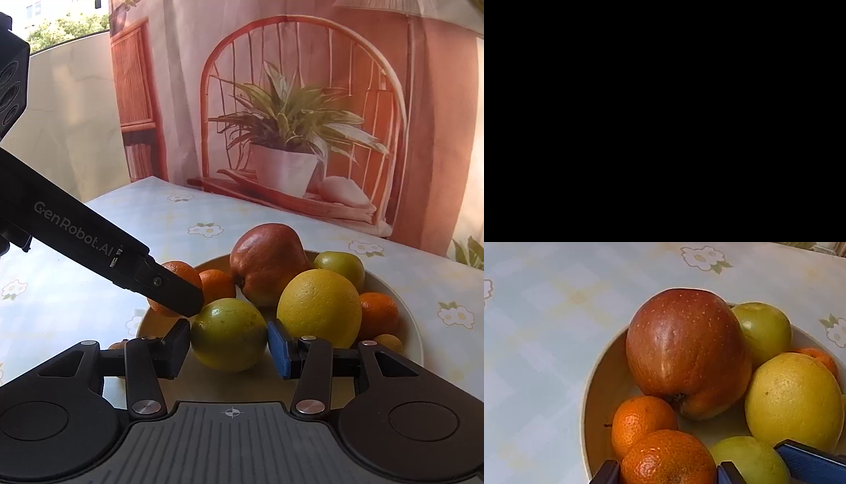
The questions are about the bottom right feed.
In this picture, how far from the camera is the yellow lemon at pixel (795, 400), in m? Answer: 0.202 metres
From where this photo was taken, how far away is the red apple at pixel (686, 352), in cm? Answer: 19.8 centimetres
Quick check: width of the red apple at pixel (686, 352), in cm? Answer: 6.1 centimetres
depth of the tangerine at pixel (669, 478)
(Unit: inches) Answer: 5.4 inches
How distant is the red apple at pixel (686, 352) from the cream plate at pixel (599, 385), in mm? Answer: 45 millimetres
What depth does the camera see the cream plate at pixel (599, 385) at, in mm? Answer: 203 millimetres
